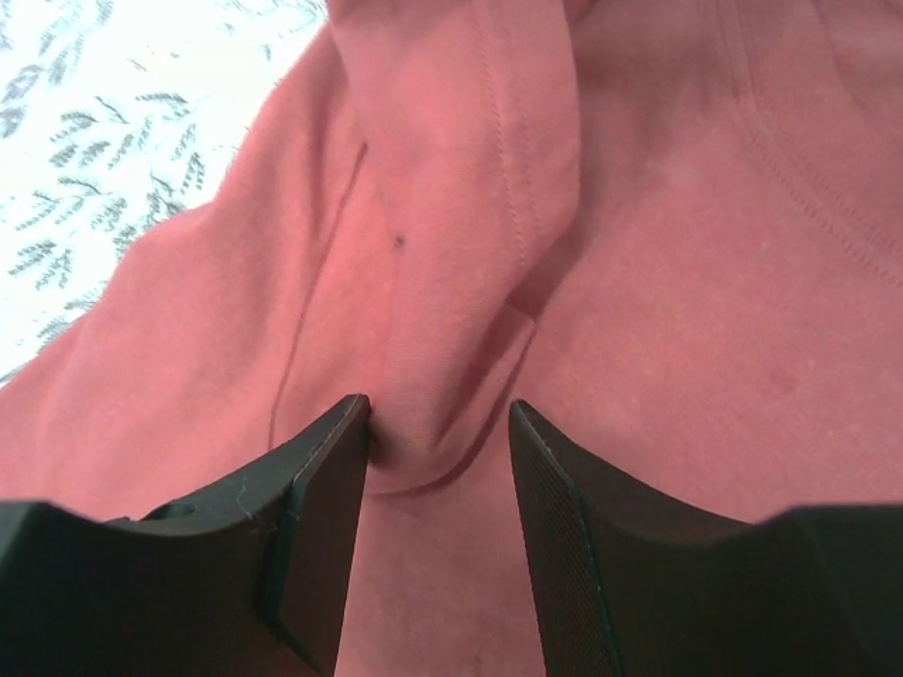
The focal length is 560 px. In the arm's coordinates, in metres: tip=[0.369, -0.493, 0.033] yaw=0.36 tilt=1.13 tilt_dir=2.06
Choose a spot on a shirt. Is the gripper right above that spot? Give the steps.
Shirt: pixel (677, 282)
Where the gripper would land: (435, 410)
Gap right in the picture ≈ 0.065 m
Gap up in the picture ≈ 0.033 m
Picture right, in the arm's axes = (cos(yaw), sin(yaw)) = (cos(0.36), sin(0.36)) = (0.936, 0.352)
Picture up, in the arm's axes = (-sin(yaw), cos(yaw)) = (-0.352, 0.936)
Move = gap right × picture right + gap up × picture up = 0.065 × (0.936, 0.352) + 0.033 × (-0.352, 0.936) = (0.049, 0.054) m
New position = tip + move = (0.369, -0.493) + (0.049, 0.054) = (0.418, -0.439) m
Length of the move = √(0.049² + 0.054²) = 0.073 m
Lined up (within 0.02 m)? 0.073 ≥ 0.02, so no
